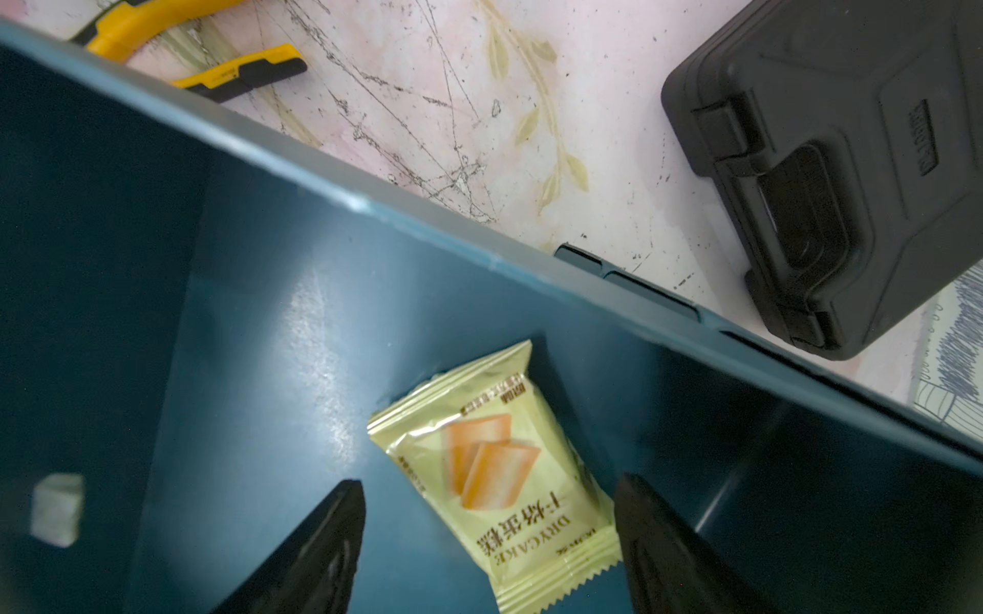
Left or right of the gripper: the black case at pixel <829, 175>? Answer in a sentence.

In this image, the black case at pixel <829, 175> sits on the gripper's right.

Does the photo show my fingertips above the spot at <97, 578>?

Yes.

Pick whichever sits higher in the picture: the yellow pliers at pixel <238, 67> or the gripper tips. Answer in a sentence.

In the picture, the yellow pliers at pixel <238, 67> appears higher than the gripper tips.

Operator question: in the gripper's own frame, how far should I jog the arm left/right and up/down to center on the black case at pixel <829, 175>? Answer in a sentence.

The gripper should go 8.3 inches to the right and 2.3 inches up.

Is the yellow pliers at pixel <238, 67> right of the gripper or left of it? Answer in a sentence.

Horizontally, the yellow pliers at pixel <238, 67> is offset from the gripper to the left.

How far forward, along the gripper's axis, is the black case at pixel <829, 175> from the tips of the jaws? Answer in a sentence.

Moving straight along its axis, the tool tip reaches the level of the black case at pixel <829, 175> after 6.4 inches.

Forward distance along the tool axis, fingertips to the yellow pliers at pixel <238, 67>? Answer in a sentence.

Measured along the approach axis, the fingertips are short of the yellow pliers at pixel <238, 67> by 6.2 inches.

